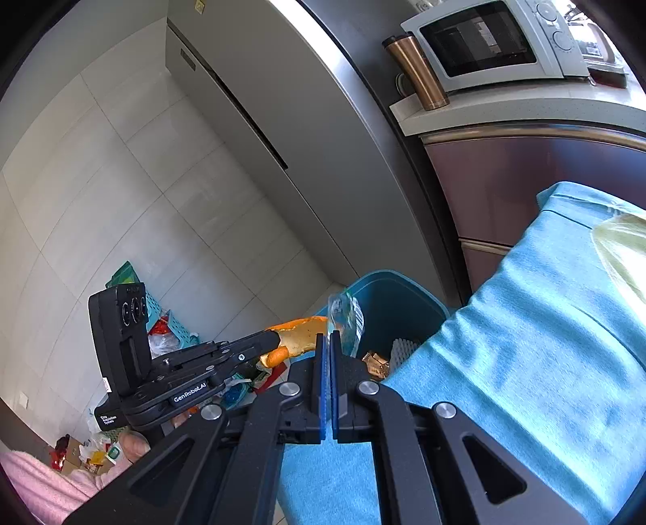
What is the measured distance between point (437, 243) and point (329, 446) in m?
0.644

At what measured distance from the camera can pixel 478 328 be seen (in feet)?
0.533

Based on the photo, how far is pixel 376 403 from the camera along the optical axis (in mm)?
71

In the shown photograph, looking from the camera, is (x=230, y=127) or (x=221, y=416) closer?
(x=221, y=416)

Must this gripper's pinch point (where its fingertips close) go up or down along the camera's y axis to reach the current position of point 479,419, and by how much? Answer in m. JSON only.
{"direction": "down", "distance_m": 0.052}

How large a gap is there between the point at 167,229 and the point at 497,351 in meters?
1.379

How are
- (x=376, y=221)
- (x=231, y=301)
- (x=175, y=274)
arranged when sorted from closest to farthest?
1. (x=376, y=221)
2. (x=175, y=274)
3. (x=231, y=301)

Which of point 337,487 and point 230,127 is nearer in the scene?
point 337,487

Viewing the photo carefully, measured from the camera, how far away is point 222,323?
1.355 m

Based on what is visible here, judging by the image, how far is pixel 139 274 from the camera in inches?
41.83

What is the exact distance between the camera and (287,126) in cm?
65.4

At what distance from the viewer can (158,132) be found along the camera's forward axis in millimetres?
921

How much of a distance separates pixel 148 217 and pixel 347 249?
3.392ft

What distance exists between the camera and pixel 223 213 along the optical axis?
122.8 centimetres

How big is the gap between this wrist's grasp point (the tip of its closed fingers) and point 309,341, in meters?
0.082

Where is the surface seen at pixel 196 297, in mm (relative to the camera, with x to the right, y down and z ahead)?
(-711, 94, 1247)

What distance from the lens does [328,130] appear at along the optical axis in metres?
0.557

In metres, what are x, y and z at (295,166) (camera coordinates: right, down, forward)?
(-0.103, -0.405, 0.816)

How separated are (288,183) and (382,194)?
1.629ft

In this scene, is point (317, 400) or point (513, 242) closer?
point (317, 400)

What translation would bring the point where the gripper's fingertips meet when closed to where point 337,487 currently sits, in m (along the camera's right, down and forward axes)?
(0.008, 0.112, 0.003)

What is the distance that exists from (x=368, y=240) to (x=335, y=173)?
0.923ft

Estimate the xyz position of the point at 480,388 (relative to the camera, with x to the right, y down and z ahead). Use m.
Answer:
(0.104, 0.072, 0.130)

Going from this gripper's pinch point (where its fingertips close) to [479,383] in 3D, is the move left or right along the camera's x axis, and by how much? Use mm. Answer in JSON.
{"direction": "right", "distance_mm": 103}

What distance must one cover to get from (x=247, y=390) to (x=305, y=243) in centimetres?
92.8

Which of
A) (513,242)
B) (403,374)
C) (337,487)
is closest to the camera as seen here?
(337,487)

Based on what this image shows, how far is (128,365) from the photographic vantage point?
0.428 ft
